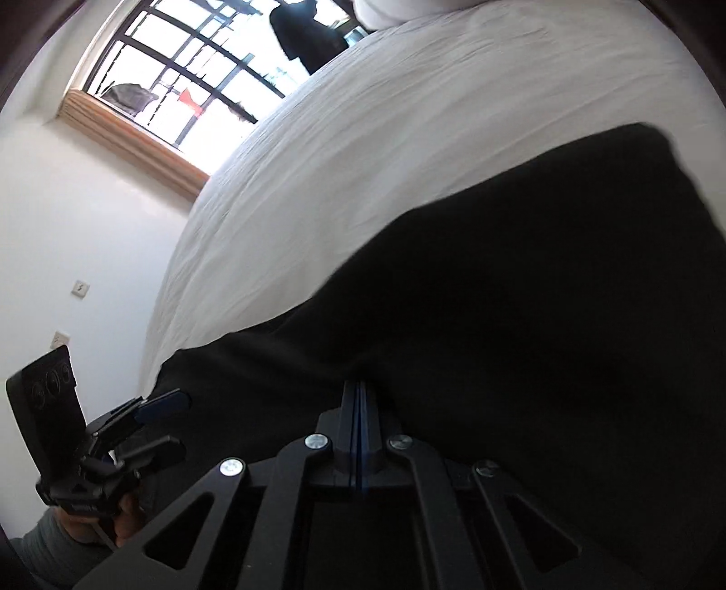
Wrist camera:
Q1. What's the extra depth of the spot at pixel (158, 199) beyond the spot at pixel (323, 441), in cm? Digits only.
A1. 184.4

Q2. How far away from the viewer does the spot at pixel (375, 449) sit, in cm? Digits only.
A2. 8.0

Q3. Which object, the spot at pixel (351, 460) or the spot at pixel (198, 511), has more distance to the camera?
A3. spot at pixel (351, 460)

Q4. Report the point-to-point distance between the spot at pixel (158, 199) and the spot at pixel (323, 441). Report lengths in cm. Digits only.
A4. 282.9

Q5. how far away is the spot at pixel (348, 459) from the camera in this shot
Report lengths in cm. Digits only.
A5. 7.9

